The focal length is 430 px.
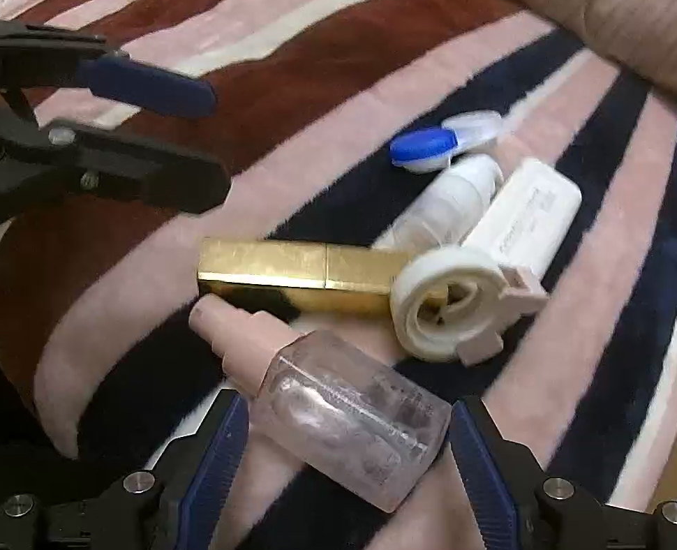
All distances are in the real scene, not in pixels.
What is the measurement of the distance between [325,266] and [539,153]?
0.466 feet

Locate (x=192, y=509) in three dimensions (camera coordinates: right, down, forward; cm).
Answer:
(-2.9, 4.5, 7.1)

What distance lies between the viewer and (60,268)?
0.501 ft

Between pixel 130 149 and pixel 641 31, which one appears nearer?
pixel 130 149

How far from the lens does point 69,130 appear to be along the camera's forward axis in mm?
86

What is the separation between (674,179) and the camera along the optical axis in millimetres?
215

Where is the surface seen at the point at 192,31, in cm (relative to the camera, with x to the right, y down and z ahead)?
(-9.7, -16.4, 24.3)

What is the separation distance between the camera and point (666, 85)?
0.27 meters

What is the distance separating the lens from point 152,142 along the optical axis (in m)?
0.10

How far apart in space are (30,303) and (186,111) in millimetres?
104

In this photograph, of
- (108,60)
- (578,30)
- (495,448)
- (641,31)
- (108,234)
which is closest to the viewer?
(495,448)

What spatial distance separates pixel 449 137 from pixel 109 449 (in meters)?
0.18

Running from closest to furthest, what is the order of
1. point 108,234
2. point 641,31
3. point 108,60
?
point 108,60, point 108,234, point 641,31

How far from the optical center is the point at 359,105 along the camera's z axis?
8.34 inches

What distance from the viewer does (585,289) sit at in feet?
0.55

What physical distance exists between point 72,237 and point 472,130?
184 millimetres

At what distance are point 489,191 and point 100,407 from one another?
0.572ft

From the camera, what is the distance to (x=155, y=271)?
0.509 feet

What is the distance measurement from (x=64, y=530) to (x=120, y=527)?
0.048 ft

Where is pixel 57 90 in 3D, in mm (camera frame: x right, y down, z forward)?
(-177, -119, 211)

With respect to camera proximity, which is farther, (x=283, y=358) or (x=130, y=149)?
(x=283, y=358)

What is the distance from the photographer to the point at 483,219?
166 millimetres

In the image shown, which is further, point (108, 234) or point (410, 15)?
point (410, 15)
